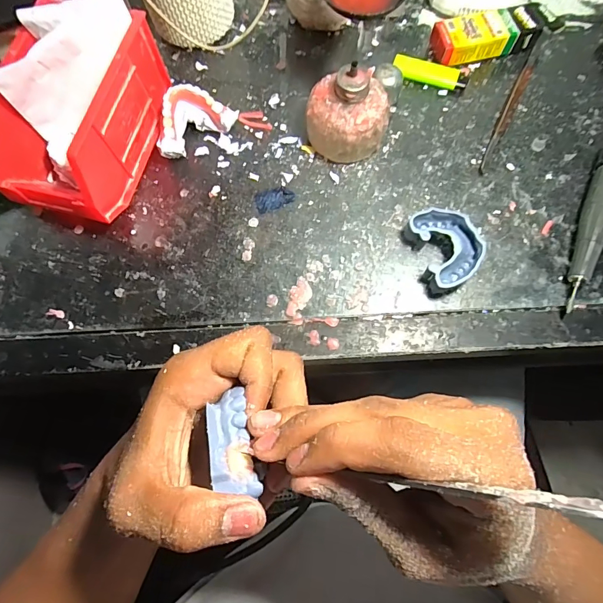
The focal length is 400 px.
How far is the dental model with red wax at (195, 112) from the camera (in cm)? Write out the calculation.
Edges: (161, 117), (238, 117)
True size parallel to the image plane ≈ 7.6 cm
Size in pixels = 238 − 161 = 77 px
Distance = focal length × true size ÷ size in pixels = 400 × 7.6 ÷ 77 = 39.5 cm
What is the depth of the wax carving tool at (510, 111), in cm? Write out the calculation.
Edges: (542, 38), (478, 172)
True size parallel to the image plane ≈ 14.9 cm
Size in pixels = √((542 − 478)² + (172 − 38)²) = 148 px
Distance = focal length × true size ÷ size in pixels = 400 × 14.9 ÷ 148 = 40.3 cm
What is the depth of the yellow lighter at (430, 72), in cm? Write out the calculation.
Edges: (392, 63), (466, 83)
True size parallel to the image plane ≈ 7.9 cm
Size in pixels = √((466 − 392)² + (83 − 63)²) = 77 px
Distance = focal length × true size ÷ size in pixels = 400 × 7.9 ÷ 77 = 41.0 cm
